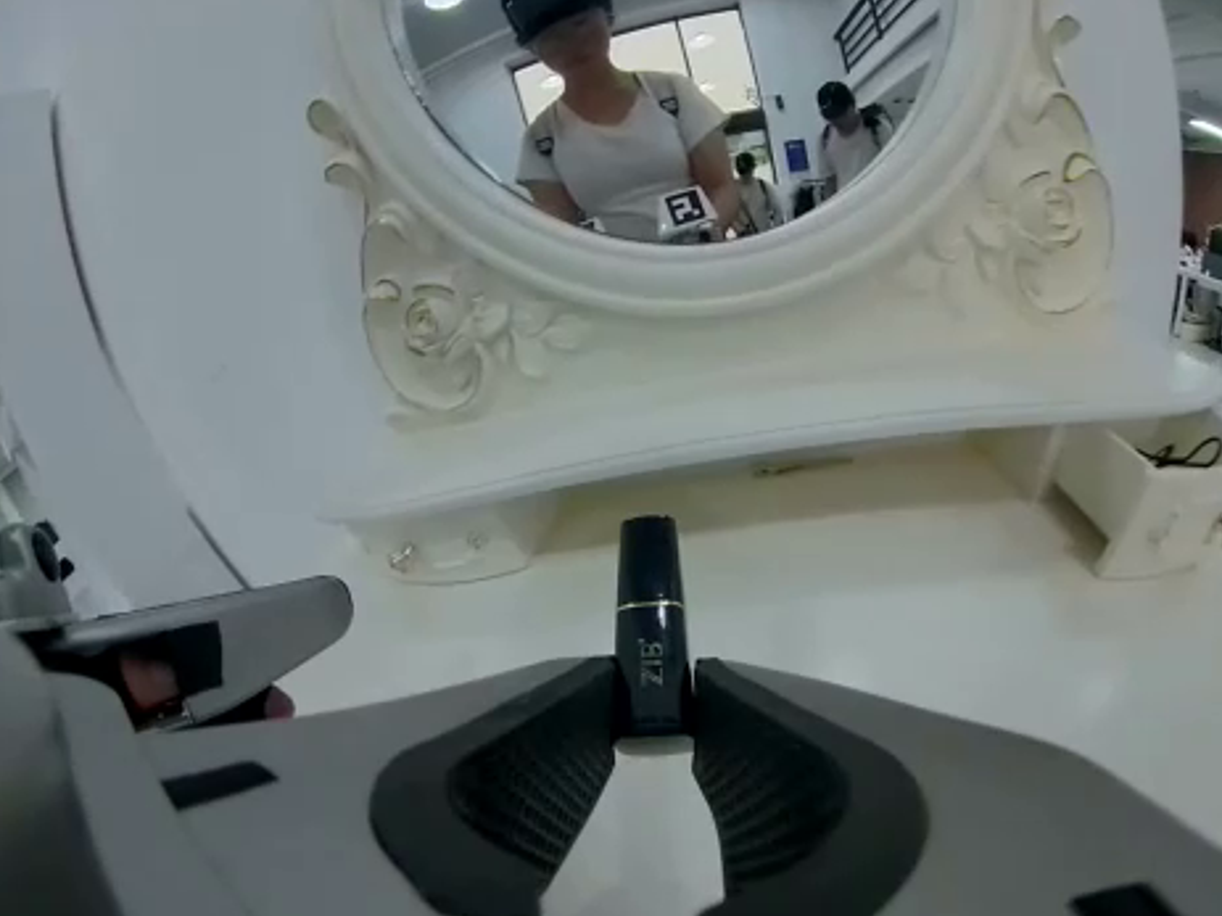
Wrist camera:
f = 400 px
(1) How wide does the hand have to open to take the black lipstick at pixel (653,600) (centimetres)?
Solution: 2.1 centimetres
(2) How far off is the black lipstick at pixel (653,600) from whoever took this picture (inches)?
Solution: 4.8 inches
